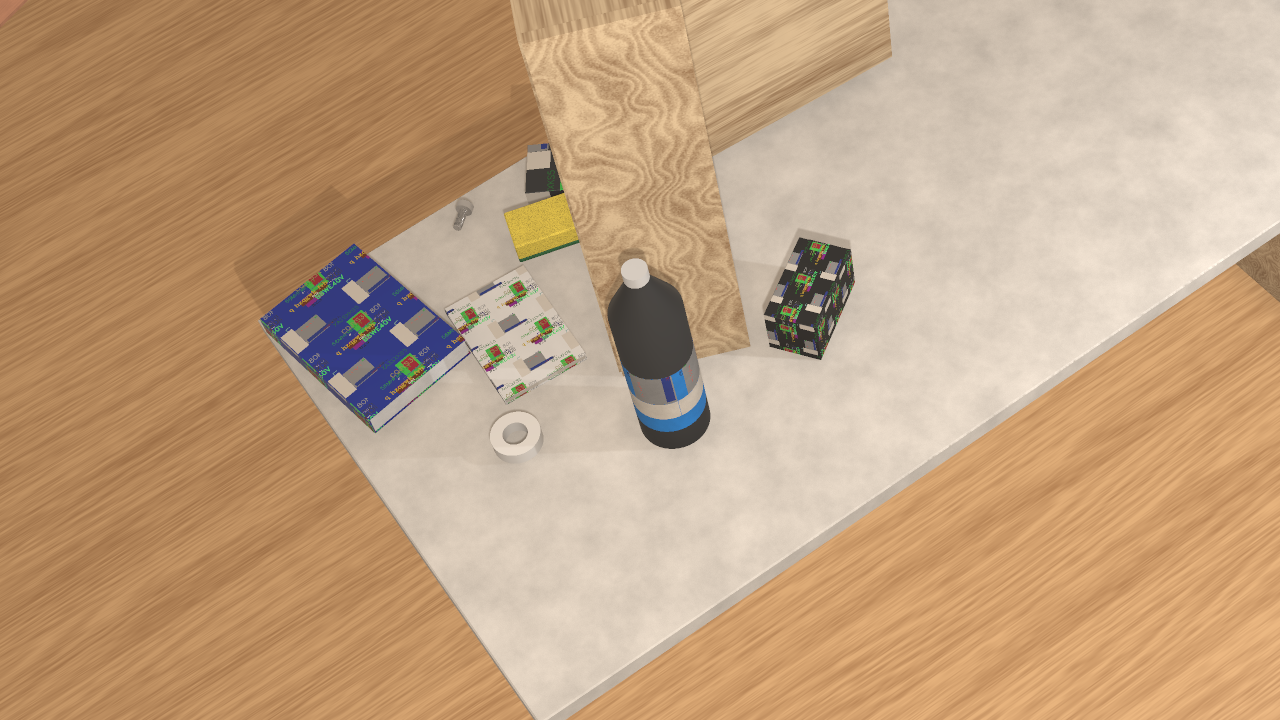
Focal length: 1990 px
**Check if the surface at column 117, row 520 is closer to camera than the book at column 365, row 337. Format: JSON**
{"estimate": false}

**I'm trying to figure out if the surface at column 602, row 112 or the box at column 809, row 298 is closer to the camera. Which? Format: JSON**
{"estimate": "surface at column 602, row 112"}

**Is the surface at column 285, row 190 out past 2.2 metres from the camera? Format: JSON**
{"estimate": true}

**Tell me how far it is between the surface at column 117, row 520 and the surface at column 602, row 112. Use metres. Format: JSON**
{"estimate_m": 1.50}

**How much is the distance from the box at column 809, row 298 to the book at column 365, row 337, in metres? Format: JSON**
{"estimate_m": 0.58}

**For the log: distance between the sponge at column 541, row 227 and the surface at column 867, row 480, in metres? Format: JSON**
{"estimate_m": 0.57}

